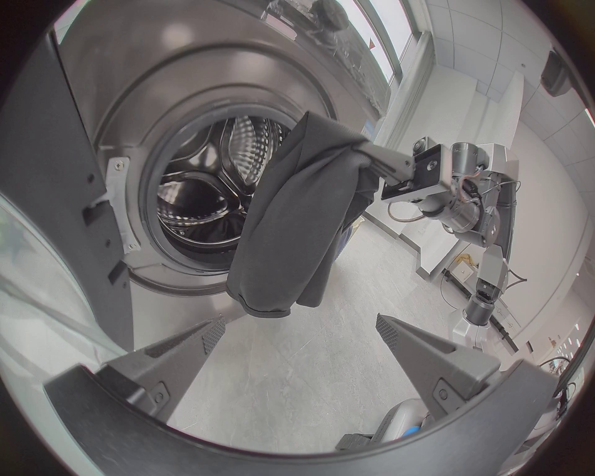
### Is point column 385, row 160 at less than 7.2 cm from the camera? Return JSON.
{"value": false}

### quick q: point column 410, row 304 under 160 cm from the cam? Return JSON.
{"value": true}

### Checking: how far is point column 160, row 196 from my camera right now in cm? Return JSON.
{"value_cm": 37.9}

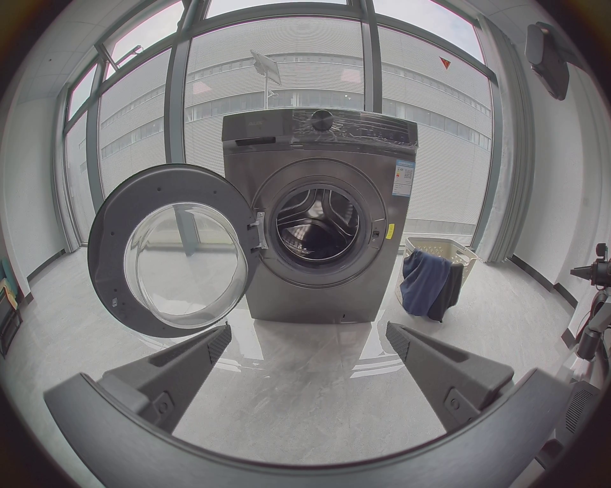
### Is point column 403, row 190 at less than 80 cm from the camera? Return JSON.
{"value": true}

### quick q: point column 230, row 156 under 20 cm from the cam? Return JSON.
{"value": false}

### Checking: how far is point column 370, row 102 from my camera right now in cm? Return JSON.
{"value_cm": 82.4}

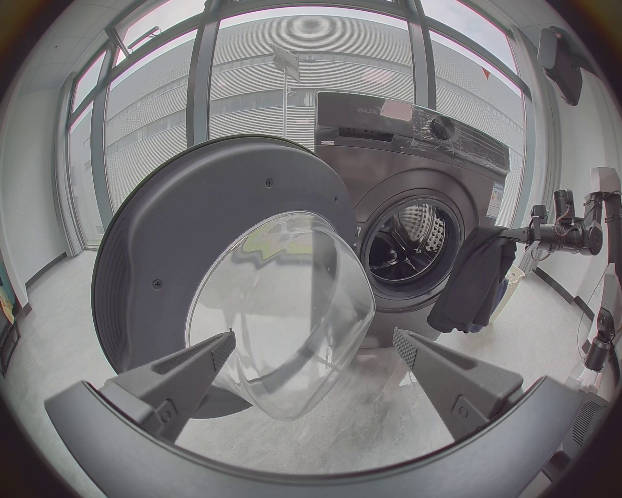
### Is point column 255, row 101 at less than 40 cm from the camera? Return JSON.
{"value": false}

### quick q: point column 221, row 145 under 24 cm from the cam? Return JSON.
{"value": true}

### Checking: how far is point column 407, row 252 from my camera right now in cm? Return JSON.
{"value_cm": 74.3}

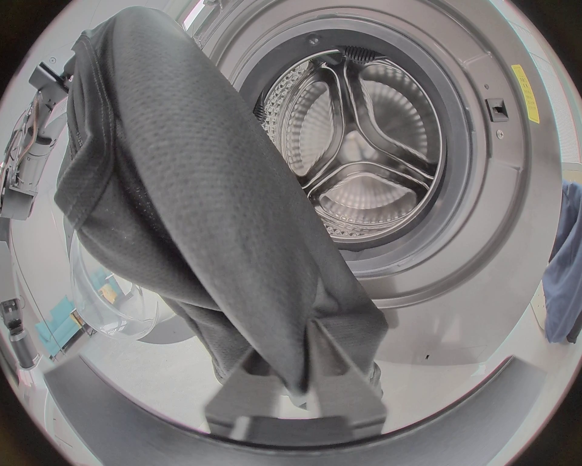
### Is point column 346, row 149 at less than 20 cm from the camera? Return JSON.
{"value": false}

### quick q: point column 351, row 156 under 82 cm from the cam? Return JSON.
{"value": true}

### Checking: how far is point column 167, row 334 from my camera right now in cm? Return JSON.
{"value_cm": 26.1}

